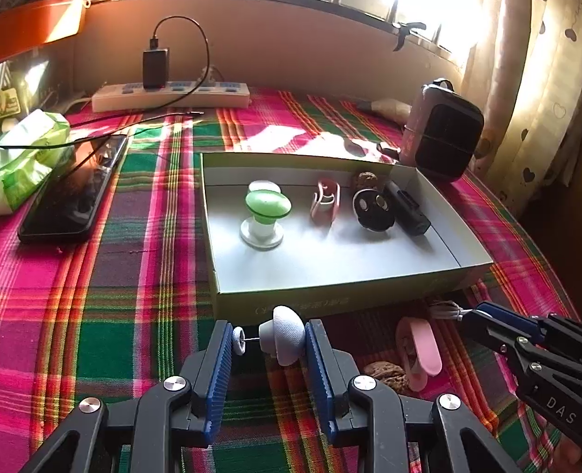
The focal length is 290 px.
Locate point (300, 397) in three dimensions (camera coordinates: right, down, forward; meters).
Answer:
(0.006, 0.089, 0.142)

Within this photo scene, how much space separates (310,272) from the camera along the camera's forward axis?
0.676 ft

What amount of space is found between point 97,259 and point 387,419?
20.1 cm

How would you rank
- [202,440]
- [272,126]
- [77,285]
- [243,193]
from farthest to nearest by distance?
[272,126], [243,193], [77,285], [202,440]

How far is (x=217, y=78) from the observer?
1.537 ft

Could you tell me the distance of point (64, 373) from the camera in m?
0.111

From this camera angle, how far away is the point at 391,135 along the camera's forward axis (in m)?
0.499

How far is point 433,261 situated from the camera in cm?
25.2

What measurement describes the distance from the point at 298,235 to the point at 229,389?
0.432 ft

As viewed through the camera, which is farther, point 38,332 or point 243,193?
point 243,193

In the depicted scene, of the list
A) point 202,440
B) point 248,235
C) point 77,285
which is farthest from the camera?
point 248,235

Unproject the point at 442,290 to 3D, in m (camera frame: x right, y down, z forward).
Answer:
(0.128, 0.043, 0.214)

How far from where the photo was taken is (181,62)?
0.470m

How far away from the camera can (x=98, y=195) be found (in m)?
0.202

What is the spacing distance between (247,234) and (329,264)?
66 mm

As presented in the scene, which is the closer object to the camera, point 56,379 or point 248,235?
point 56,379

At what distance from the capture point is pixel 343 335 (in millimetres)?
178

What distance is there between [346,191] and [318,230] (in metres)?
0.077

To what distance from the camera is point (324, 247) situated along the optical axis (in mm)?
228

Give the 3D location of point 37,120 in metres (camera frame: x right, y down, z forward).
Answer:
(-0.272, -0.136, 0.204)

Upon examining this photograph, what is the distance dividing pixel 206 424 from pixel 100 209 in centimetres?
21.3

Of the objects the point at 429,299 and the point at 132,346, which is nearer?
the point at 132,346

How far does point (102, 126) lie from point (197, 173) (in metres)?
0.199
